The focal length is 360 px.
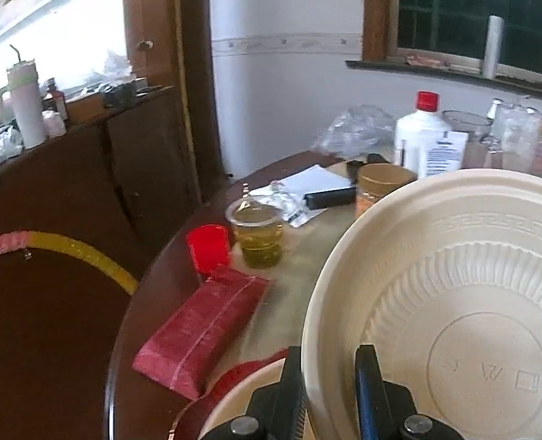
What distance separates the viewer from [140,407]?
29.1cm

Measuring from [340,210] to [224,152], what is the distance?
1.52m

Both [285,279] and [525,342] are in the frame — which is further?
[285,279]

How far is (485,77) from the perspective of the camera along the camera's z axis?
1259 millimetres

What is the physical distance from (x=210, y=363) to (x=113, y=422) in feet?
0.38

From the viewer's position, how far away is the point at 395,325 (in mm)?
134

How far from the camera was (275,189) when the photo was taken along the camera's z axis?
55.4 cm

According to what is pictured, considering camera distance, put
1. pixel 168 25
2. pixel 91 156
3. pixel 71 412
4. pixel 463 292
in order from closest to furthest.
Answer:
1. pixel 463 292
2. pixel 71 412
3. pixel 91 156
4. pixel 168 25

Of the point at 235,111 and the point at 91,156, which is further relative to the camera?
the point at 235,111

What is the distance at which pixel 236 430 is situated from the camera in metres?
0.07

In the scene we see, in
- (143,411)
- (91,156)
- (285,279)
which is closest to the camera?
(143,411)

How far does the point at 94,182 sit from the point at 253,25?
1.09m

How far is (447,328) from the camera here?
133 mm

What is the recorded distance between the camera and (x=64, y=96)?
0.97 meters

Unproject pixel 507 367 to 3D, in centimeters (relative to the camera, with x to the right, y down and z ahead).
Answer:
(9.8, 6.1, 11.7)

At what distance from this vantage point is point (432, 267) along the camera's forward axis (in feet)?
0.46

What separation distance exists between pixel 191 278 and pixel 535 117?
55.2 cm

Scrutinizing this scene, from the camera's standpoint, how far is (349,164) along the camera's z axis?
69.9 cm

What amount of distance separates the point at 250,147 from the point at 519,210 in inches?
72.52

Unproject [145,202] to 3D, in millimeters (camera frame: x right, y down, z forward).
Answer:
(-485, -75, 1327)

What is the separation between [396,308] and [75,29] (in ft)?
5.03

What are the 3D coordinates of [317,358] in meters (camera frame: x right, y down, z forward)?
(0.013, 0.040, 0.098)

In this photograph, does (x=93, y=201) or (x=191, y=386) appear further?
(x=93, y=201)
